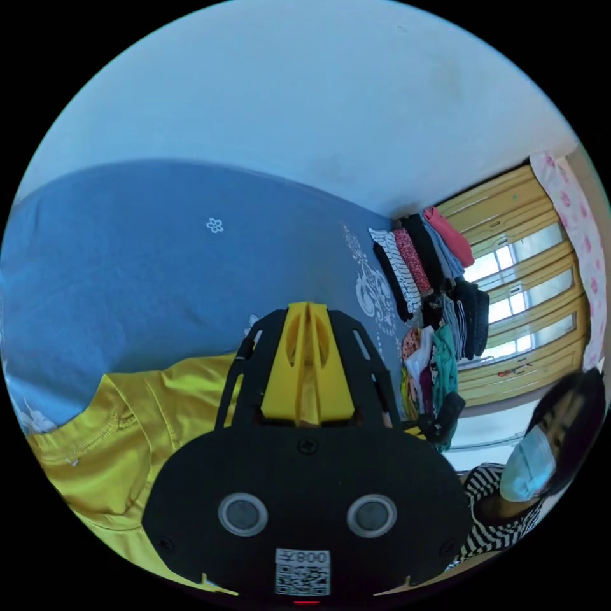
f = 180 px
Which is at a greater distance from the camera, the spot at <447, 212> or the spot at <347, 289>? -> spot at <447, 212>
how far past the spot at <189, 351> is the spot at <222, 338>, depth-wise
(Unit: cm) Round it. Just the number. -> 4
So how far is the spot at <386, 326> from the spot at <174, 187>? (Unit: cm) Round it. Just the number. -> 72
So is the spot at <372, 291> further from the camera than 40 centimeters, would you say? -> Yes
